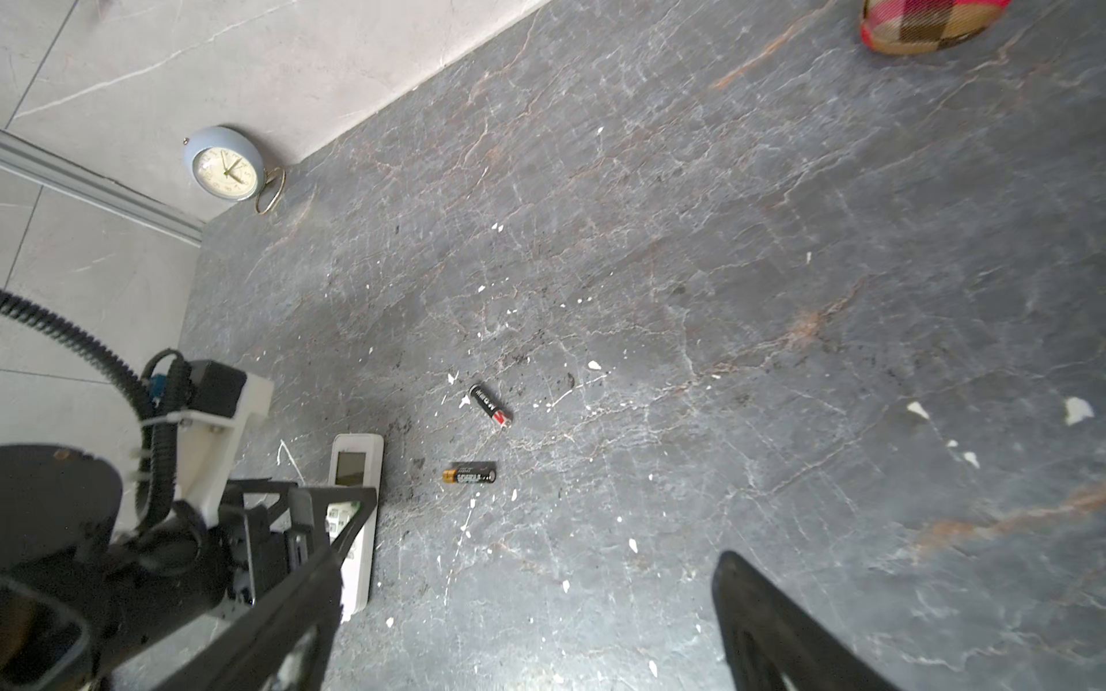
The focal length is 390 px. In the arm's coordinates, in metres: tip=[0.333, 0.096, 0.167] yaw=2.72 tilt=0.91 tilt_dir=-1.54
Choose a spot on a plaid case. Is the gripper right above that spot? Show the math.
Plaid case: at (904, 27)
Where the gripper would land: (657, 517)
Error right in the picture ~ 0.154 m
Error up in the picture ~ 0.225 m
Picture right, in the arm's axes = (cos(yaw), sin(yaw)) = (cos(2.72), sin(2.72)) = (-0.912, 0.409)
Picture up, in the arm's axes = (-sin(yaw), cos(yaw)) = (-0.409, -0.912)
Move = error right * picture right + error up * picture up = 0.154 * (-0.912, 0.409) + 0.225 * (-0.409, -0.912) = (-0.232, -0.142) m
New position = tip + move = (0.333, 0.096) + (-0.232, -0.142) = (0.101, -0.046) m
Distance to move = sqrt((-0.232)**2 + (-0.142)**2) = 0.272 m
Lined up (within 0.02 m)? 0.272 >= 0.02, so no
